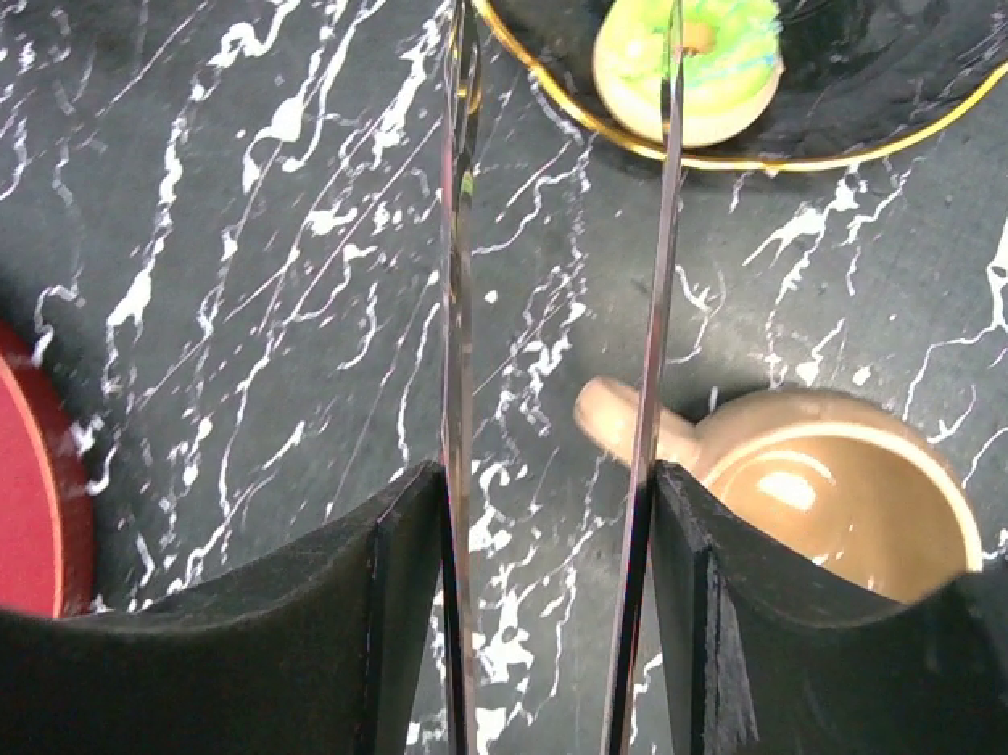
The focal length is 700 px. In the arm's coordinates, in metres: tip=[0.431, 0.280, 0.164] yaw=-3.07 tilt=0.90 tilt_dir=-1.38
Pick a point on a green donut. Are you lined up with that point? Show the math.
Green donut: at (728, 73)
Where the gripper would land if it went straight down: (589, 452)
Error right in the picture ≈ 0.047 m
Error up in the picture ≈ 0.131 m
Picture right, in the arm's axes = (cos(yaw), sin(yaw)) = (cos(-3.07), sin(-3.07)) = (-0.997, -0.072)
Picture up, in the arm's axes = (-sin(yaw), cos(yaw)) = (0.072, -0.997)
Move = error right × picture right + error up × picture up = 0.047 × (-0.997, -0.072) + 0.131 × (0.072, -0.997) = (-0.037, -0.134) m
Target = tip + move = (0.431, 0.280) + (-0.037, -0.134) = (0.394, 0.146) m
Distance to move = √((-0.037)² + (-0.134)²) = 0.139 m
Lined up (within 0.02 m)? 0.139 ≥ 0.02, so no
